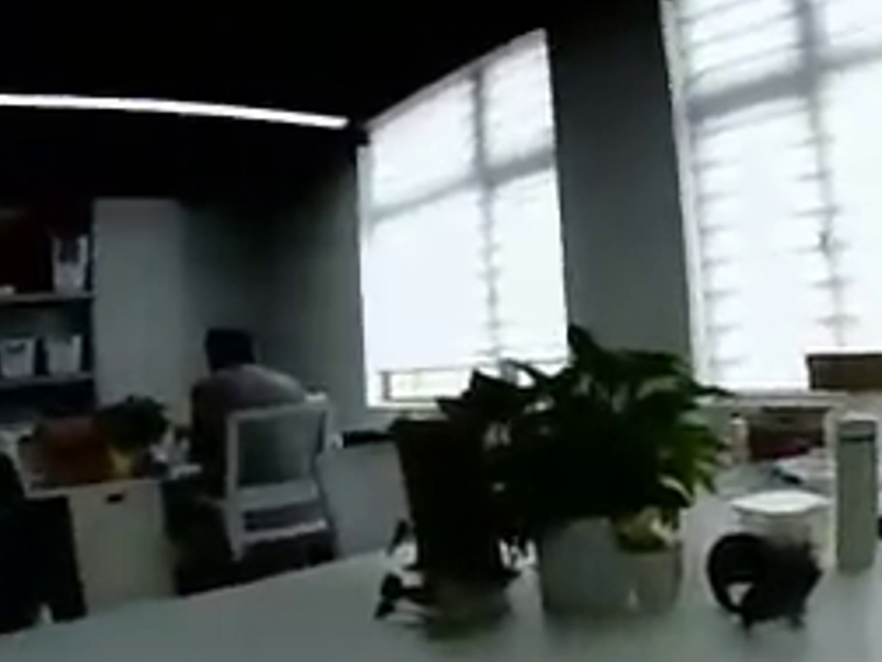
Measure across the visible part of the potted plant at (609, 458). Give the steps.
Actual span ≈ 31.6 cm
Opposite edges: (565, 367), (673, 591)
Span in the image = √((673 - 565)² + (591 - 367)²) = 249 px
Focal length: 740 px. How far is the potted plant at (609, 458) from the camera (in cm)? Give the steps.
Depth = focal length · actual span / span in the image = 740 · 31.6 / 249 = 93.9 cm
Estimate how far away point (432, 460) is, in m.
1.10
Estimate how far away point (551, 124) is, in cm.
314.0
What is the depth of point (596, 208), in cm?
293.3
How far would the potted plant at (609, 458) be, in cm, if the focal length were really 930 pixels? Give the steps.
Depth = focal length · actual span / span in the image = 930 · 31.6 / 249 = 118.0 cm
